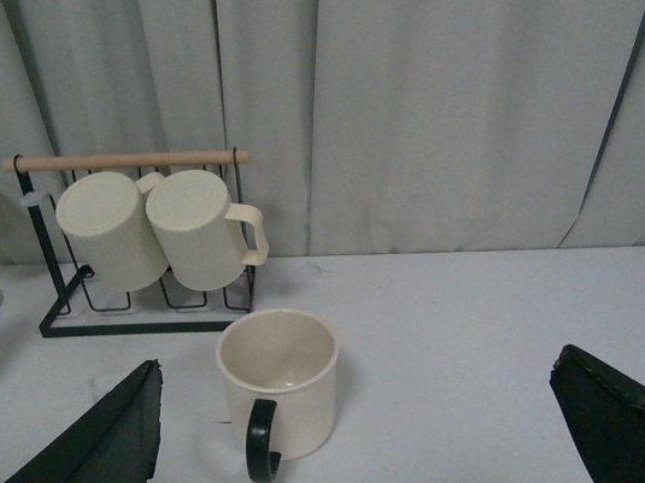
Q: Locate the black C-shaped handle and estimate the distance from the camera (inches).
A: (259,437), 12.3 inches
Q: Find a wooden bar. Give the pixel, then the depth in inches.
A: (130,162), 18.8 inches
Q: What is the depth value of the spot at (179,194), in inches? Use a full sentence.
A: The range from the camera to the spot at (179,194) is 16.5 inches.
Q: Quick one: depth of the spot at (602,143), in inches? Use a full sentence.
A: By my estimate, the spot at (602,143) is 22.3 inches from the camera.
